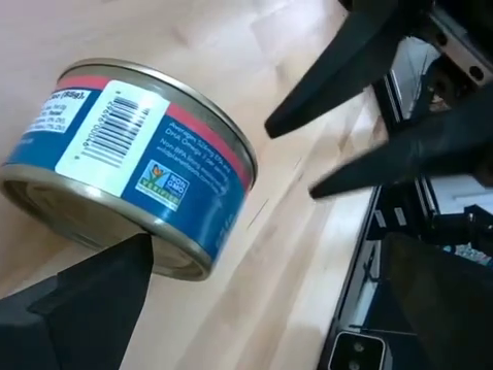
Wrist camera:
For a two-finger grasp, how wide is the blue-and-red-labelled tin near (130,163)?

about 6.9 cm

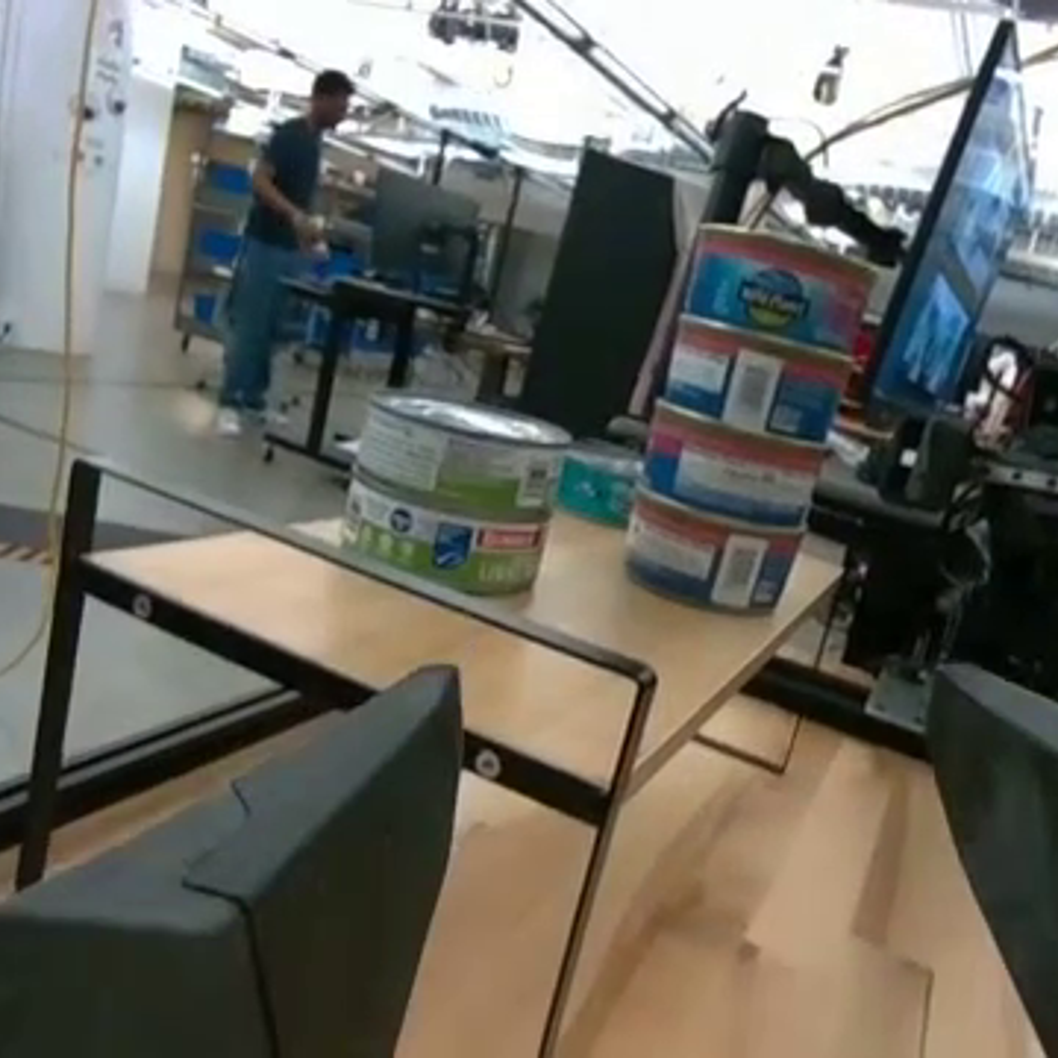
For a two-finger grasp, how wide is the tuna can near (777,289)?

about 3.9 cm

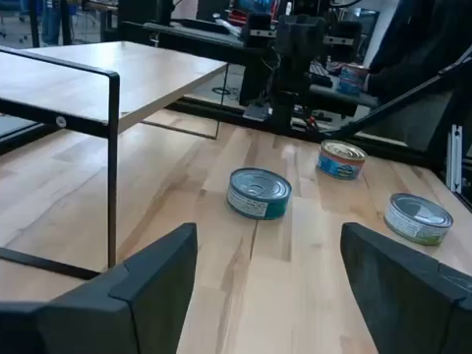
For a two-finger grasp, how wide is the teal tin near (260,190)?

about 8.1 cm

